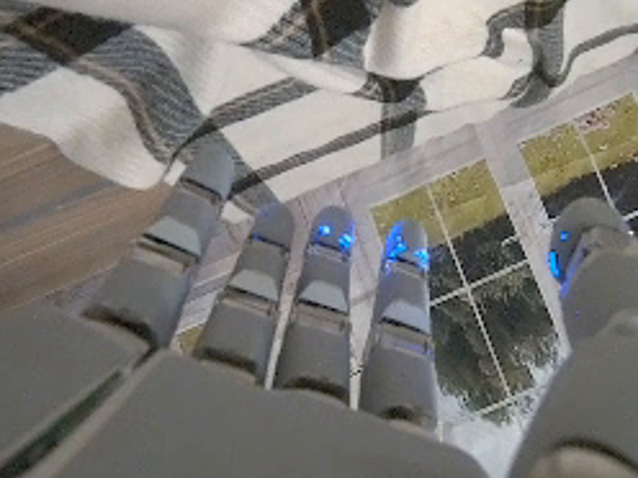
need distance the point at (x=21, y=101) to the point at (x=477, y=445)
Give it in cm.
55 centimeters
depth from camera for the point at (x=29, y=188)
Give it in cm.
41 centimeters
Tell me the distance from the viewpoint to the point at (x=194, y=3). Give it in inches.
9 inches
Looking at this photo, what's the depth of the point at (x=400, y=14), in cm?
32 centimeters
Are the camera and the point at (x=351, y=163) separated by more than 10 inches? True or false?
true
